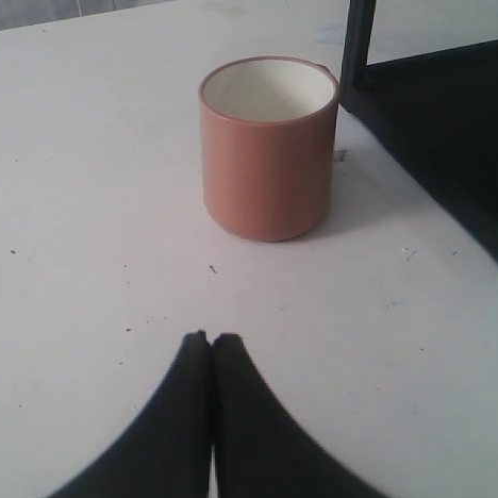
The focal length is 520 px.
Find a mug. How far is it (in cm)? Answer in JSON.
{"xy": [269, 147], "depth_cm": 28.2}
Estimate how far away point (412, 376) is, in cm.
25.3
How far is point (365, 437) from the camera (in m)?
0.231
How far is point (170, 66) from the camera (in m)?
0.543
